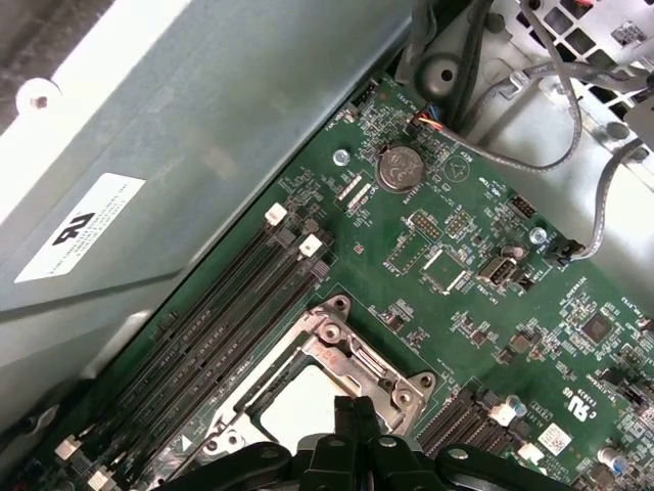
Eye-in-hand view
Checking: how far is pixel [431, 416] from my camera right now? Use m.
0.195
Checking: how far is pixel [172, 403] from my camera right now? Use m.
0.195
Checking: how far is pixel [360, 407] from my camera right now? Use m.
0.140
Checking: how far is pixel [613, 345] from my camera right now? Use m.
0.194
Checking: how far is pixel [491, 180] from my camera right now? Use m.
0.193
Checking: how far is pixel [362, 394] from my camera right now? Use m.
0.189
